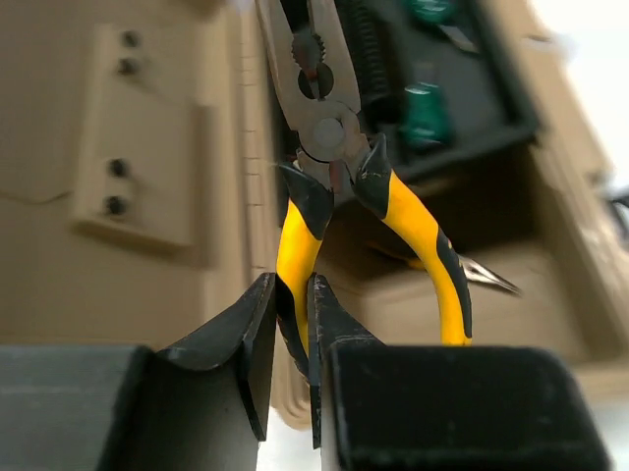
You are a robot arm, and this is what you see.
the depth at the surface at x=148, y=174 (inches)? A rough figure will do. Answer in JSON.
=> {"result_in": 11}
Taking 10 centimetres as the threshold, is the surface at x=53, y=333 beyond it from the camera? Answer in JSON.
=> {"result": true}
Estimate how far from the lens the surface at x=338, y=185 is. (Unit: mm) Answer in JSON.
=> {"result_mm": 119}
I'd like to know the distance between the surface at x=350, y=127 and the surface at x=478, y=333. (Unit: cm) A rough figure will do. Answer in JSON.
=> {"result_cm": 34}
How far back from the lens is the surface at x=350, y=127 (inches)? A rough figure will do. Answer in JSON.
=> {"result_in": 4}
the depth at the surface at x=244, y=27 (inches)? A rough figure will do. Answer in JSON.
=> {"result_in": 17}
